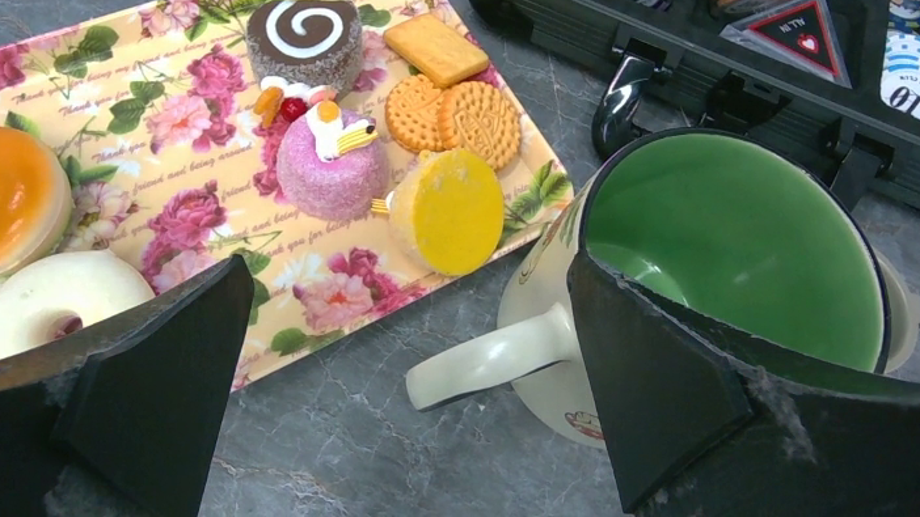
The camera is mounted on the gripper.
Q1. How do the white donut seen at [84, 284] and the yellow biscuit seen at [423, 39] compare, which is closer to the camera? Answer in a sentence.
A1. When the white donut seen at [84, 284] and the yellow biscuit seen at [423, 39] are compared by distance to the camera, the closer is the white donut.

Q2. At what distance from the camera does the green-lined mug appear? Answer in a sentence.
A2. In camera coordinates, the green-lined mug has a depth of 0.232 metres.

Q3. Quick one: depth of the swirl cake seen at [304, 33]? Answer in a sentence.
A3. The z-distance from the camera to the swirl cake seen at [304, 33] is 0.283 metres.

Q4. Tell me the width of the swirl cake seen at [304, 33] in the real world. Answer in a sentence.
A4. Side to side, the width of the swirl cake seen at [304, 33] is about 0.056 metres.

